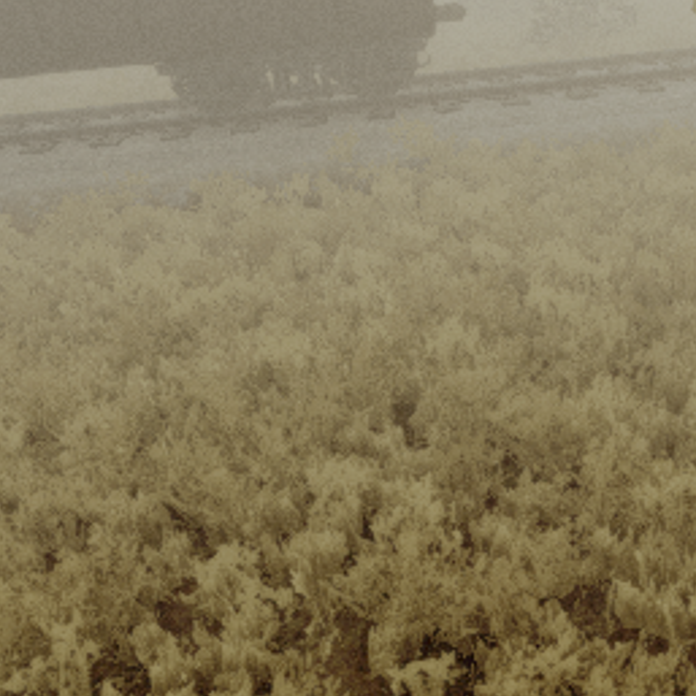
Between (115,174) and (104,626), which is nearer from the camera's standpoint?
(104,626)

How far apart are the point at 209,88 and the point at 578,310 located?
8.45 m

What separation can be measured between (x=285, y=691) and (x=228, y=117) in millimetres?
11705

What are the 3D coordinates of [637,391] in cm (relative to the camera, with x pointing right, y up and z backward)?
(226, -35, -651)

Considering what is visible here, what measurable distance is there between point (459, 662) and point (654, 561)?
126 cm

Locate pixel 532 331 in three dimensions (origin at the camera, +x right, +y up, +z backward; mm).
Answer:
(1750, 118, -8051)

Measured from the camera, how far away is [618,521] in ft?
17.1

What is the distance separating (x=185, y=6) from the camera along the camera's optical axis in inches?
508

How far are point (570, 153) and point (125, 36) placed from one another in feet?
20.6

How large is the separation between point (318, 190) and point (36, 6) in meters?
4.45

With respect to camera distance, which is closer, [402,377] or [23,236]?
[402,377]

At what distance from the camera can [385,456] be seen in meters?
6.51

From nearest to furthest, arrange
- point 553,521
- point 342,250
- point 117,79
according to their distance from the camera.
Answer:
point 553,521, point 342,250, point 117,79

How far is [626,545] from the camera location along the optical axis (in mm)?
4830

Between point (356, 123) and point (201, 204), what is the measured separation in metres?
3.22

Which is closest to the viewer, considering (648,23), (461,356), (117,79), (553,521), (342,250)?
(553,521)

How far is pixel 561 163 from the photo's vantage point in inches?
467

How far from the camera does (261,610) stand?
16.5 feet

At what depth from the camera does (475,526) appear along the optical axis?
5.26 m

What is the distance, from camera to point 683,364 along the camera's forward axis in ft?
21.7

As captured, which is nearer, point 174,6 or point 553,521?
point 553,521

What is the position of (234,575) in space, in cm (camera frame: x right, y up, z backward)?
(-67, -140, -524)

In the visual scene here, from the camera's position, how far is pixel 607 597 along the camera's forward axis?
4.67m
